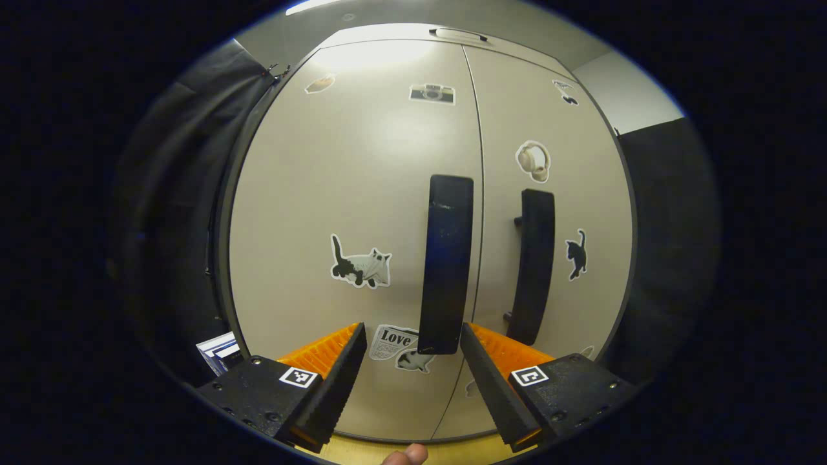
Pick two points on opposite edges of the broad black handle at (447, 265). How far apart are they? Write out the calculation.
Actual span ≈ 2.7 cm
Edges: (425, 263), (468, 267)
Apparent span = sqrt((468 - 425)^2 + (267 - 263)^2) = 43 px
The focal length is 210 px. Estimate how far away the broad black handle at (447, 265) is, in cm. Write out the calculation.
Depth = focal length * actual span / apparent span = 210 * 2.7 / 43 = 13.2 cm
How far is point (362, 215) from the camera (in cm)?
16.9
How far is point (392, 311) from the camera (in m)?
0.166
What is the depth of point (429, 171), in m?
0.174
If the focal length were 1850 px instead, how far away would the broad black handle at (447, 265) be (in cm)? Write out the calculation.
Depth = focal length * actual span / apparent span = 1850 * 2.7 / 43 = 116.2 cm
